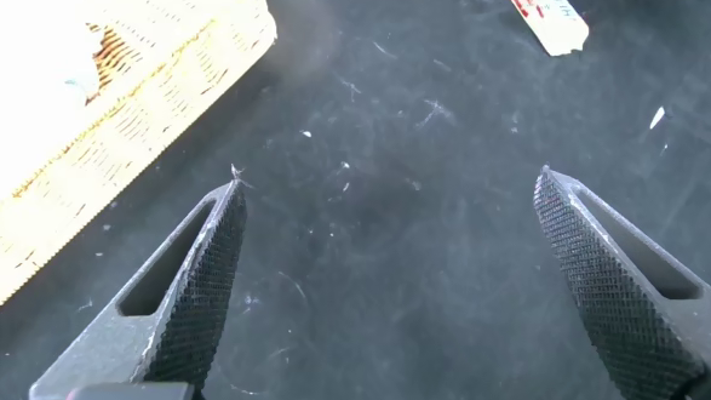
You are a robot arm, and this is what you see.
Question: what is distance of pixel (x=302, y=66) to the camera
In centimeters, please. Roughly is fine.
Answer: 29 cm.

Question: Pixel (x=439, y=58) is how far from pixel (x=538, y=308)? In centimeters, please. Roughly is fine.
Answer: 19 cm.

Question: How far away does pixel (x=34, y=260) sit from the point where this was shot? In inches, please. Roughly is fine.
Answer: 9 in.

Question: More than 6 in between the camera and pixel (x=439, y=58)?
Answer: Yes.

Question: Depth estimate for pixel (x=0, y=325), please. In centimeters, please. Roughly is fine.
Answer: 23 cm.

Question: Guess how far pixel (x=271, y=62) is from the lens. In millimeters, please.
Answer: 295 mm.

